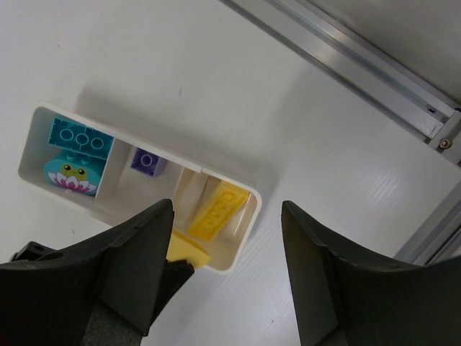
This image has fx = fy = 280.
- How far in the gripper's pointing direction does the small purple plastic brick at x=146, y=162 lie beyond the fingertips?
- 139 millimeters in the pointing direction.
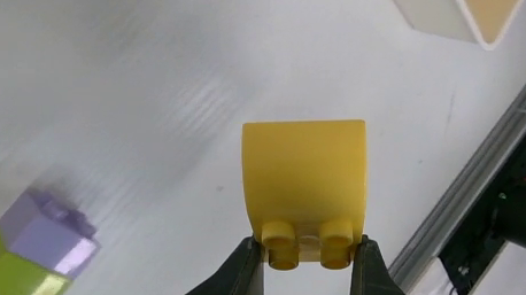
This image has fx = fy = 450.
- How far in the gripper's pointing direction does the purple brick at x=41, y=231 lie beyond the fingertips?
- 25 millimeters in the pointing direction.
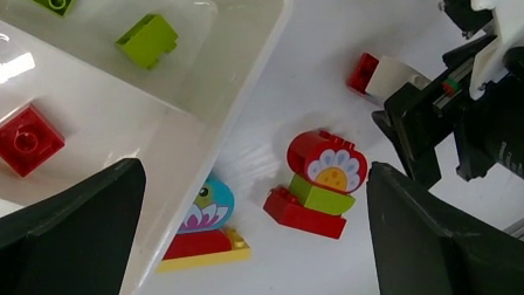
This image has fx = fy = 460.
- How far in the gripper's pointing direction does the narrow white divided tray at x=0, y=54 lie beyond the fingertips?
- 126 millimeters in the pointing direction.
